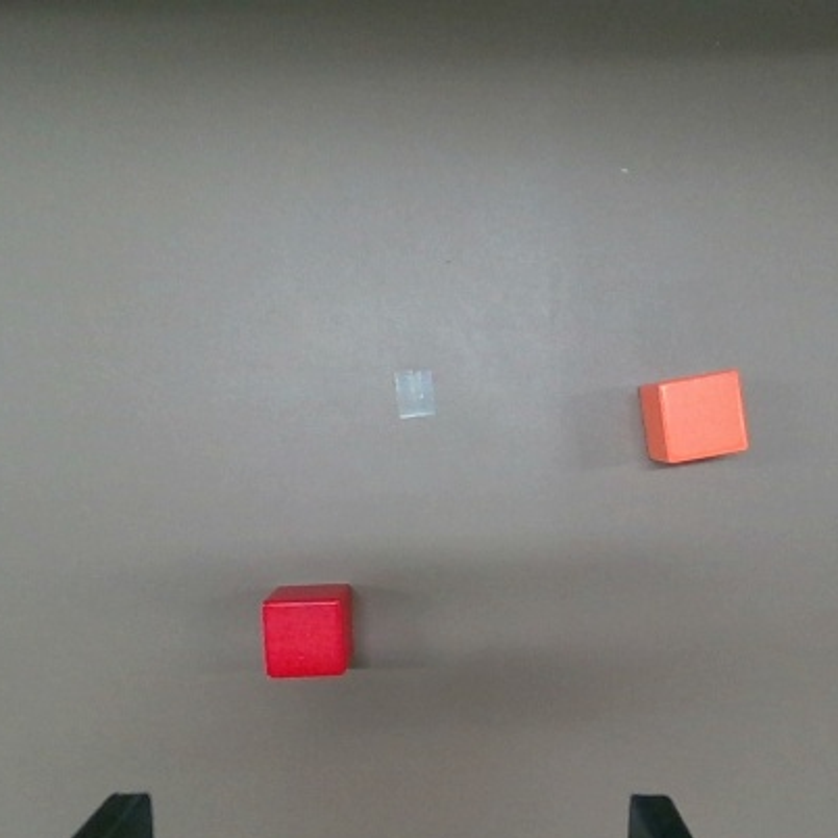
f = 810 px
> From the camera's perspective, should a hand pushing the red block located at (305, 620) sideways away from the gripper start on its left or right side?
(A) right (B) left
A
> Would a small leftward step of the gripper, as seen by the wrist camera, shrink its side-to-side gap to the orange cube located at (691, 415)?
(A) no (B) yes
A
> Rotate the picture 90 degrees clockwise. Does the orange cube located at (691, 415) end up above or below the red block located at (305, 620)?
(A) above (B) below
B
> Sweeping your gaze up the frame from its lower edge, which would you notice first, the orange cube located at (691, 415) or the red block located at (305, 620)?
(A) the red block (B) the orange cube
A
